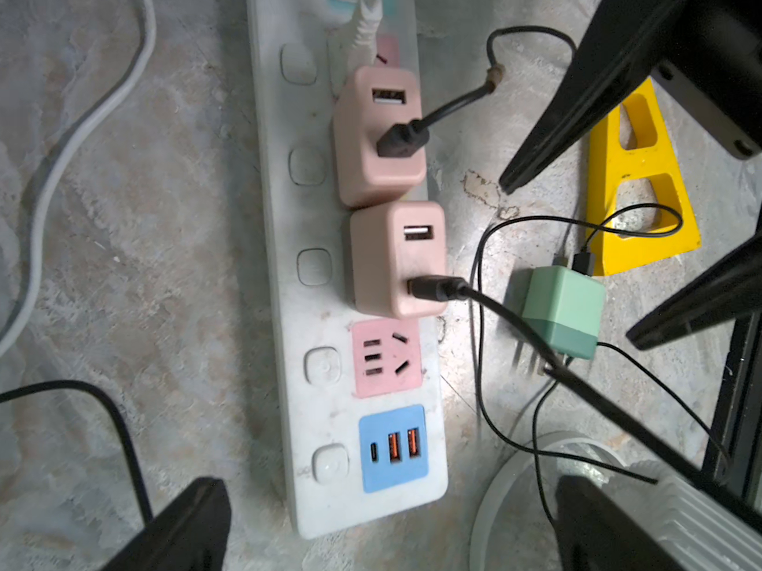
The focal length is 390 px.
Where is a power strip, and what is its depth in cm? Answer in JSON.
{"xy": [276, 295], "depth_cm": 16.7}
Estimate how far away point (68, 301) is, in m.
0.166
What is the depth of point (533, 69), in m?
0.251
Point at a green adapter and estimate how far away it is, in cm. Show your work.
Location: (560, 307)
Opposite edges: (525, 296), (600, 323)
Size in pixels = sqrt((600 - 525)^2 + (323 - 296)^2) = 80 px
Actual size ≈ 4.9 cm
Distance from the camera = focal length * actual size / size in pixels = 390 * 4.9 / 80 = 23.9 cm
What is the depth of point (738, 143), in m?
0.148
